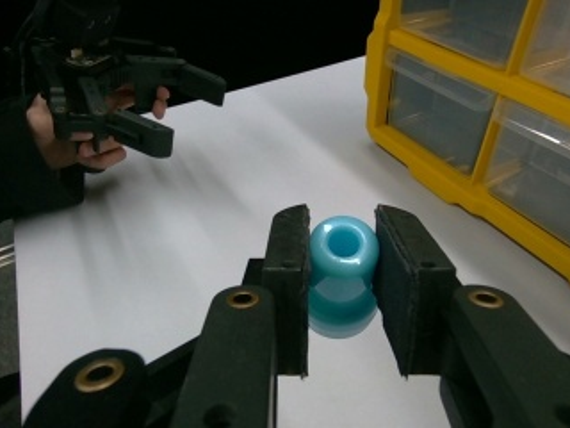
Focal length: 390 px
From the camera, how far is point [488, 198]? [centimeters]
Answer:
The distance from the camera to point [488, 198] is 30.4 centimeters.
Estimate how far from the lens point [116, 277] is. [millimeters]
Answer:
Point [116, 277] is at a depth of 303 millimeters.
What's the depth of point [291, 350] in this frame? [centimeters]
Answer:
From where the picture was taken, point [291, 350] is about 8.0 centimeters away.
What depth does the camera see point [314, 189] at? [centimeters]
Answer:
From the viewpoint of this photo, point [314, 189] is 36.6 centimeters away.
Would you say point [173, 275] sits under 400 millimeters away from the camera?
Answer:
Yep.
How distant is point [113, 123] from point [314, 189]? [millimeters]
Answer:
Point [113, 123] lies at a distance from point [314, 189] of about 179 millimeters.
